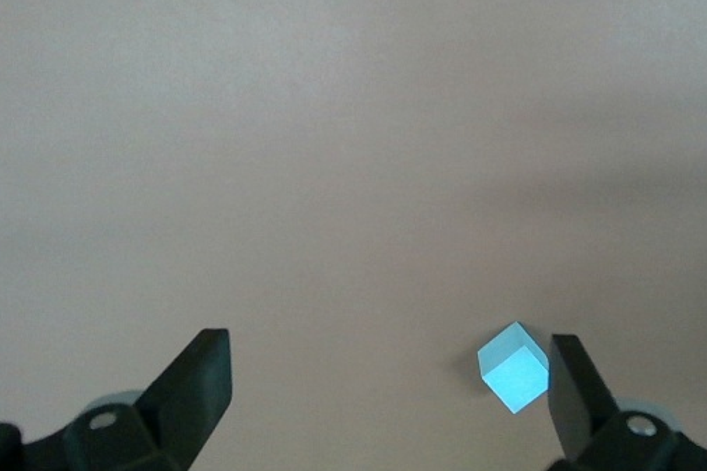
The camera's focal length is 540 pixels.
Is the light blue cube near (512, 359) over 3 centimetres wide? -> yes
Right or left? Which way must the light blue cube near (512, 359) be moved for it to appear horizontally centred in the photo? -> left
